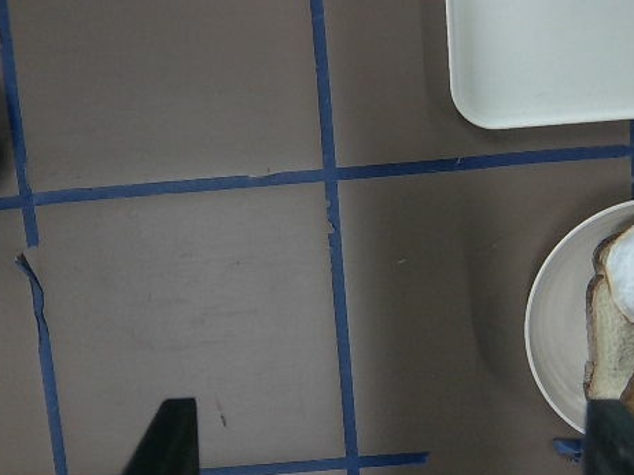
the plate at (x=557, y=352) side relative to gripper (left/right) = Right.
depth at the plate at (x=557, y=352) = 50.9 cm.
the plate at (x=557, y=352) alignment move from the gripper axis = 16.4 cm right, then 11.2 cm down.
